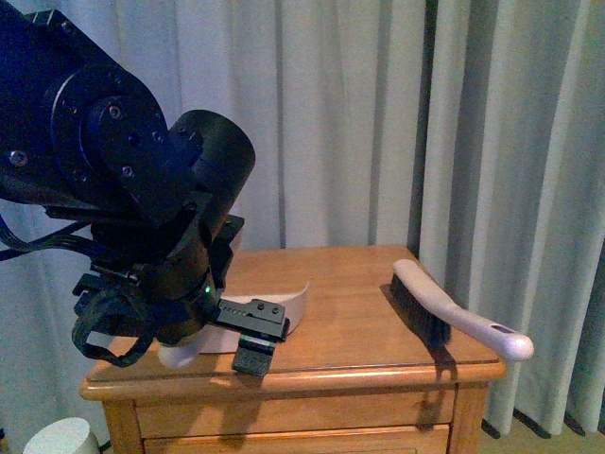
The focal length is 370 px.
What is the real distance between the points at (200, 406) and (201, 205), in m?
0.313
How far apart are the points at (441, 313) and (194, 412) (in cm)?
31.5
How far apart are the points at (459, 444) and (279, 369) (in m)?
0.270
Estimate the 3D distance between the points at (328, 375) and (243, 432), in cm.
12.6
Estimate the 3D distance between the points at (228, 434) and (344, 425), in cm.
14.2
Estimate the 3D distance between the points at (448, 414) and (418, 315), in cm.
12.4
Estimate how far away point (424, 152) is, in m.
0.698
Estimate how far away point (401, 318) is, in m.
0.520
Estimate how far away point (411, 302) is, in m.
0.501
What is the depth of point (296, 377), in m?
0.432
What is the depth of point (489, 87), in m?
0.680
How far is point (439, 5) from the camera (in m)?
0.674
